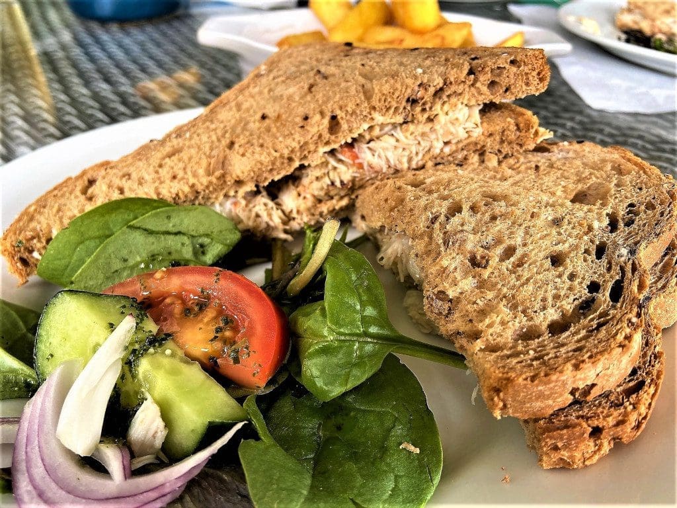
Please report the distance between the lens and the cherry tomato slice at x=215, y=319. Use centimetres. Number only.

22.1

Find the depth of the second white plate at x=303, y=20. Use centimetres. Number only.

42.3

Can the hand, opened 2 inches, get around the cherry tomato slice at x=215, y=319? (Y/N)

Y

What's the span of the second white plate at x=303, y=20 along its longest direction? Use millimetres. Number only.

182

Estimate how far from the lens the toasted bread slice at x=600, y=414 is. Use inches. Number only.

8.1

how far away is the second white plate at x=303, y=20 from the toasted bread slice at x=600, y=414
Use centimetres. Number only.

28.5

